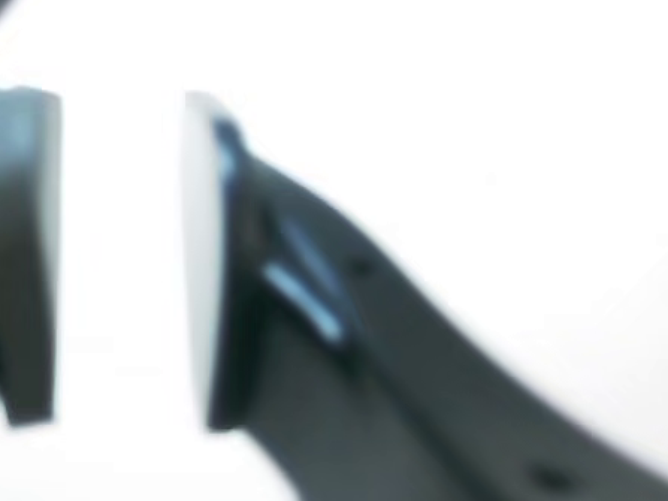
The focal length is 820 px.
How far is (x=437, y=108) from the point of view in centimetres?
26.3

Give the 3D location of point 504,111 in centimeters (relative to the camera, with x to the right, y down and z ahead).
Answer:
(4.8, -4.2, 26.6)

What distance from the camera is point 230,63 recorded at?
10.16 inches

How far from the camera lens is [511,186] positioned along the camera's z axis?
26.1 centimetres

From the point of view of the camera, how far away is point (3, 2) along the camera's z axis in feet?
0.829

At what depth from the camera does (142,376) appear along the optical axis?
0.232 m

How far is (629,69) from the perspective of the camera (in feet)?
0.906

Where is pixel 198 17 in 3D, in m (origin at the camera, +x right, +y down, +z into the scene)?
(-0.044, -0.076, 0.261)

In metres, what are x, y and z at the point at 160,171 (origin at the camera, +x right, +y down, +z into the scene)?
(-0.053, -0.024, 0.247)

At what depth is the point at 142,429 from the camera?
227mm

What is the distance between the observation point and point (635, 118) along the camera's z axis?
0.272 metres

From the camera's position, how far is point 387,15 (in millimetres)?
268
